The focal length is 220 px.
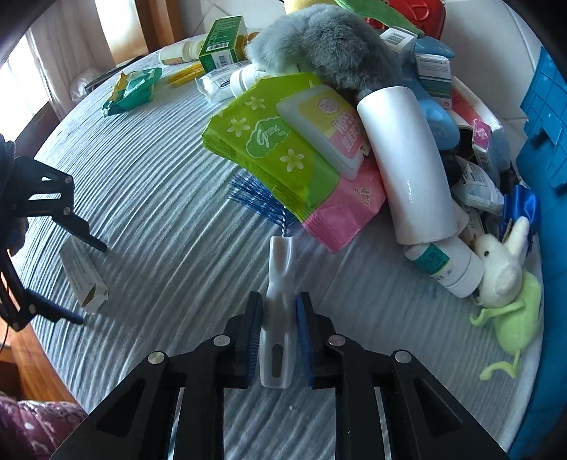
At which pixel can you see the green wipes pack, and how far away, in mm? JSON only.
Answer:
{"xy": [273, 149], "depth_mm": 96}

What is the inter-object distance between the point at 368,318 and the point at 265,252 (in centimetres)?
7.7

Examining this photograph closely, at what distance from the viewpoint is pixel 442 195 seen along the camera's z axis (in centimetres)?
9.7

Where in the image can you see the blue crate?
(546, 117)

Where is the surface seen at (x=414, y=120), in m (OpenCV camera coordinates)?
(0.079, -0.071, 0.095)

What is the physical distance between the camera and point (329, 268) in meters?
0.13

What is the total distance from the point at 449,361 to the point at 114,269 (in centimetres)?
25.8

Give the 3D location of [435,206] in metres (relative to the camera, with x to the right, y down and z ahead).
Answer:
(0.088, -0.020, 0.099)

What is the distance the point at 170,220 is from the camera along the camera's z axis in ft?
0.49

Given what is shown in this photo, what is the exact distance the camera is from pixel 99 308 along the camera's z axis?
121 mm

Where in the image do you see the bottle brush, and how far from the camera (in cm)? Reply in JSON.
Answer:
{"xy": [279, 283], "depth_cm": 11.9}

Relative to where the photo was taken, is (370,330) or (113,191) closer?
(370,330)

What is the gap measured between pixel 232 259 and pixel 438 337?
152mm

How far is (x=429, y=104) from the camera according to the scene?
12.4 centimetres

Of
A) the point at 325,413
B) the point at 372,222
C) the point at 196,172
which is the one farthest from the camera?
the point at 196,172

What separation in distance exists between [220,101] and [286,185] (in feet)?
0.65

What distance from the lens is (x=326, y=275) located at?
132 mm

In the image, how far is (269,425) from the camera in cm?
9.4

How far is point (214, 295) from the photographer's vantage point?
12.8 centimetres

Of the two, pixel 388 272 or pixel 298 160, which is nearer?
pixel 298 160
